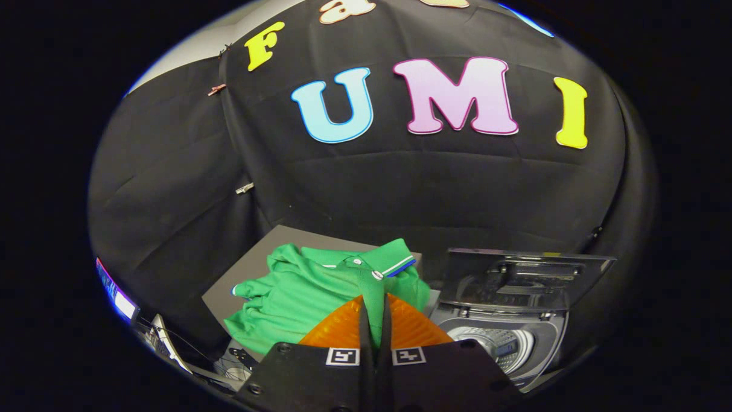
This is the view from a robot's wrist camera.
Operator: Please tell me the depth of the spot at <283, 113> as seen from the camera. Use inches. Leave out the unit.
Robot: 28.2
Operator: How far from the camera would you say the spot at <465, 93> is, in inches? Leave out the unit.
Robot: 17.8
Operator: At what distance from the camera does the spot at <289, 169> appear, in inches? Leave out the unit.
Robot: 35.7
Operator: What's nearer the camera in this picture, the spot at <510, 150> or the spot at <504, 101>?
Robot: spot at <504, 101>
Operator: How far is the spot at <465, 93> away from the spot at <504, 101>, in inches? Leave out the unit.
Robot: 5.1
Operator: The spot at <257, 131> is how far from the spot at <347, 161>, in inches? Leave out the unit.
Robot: 20.8
